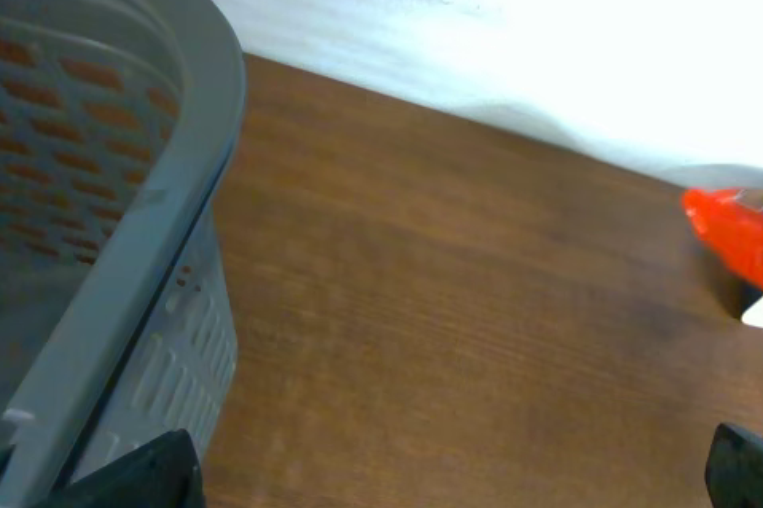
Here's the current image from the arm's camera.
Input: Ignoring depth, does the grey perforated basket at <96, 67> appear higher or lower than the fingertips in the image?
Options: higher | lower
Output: higher
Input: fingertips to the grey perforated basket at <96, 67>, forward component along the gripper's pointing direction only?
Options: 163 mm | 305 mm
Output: 163 mm
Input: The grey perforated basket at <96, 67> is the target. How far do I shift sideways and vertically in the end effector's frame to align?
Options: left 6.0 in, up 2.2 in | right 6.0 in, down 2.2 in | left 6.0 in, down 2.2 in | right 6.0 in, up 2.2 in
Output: left 6.0 in, up 2.2 in
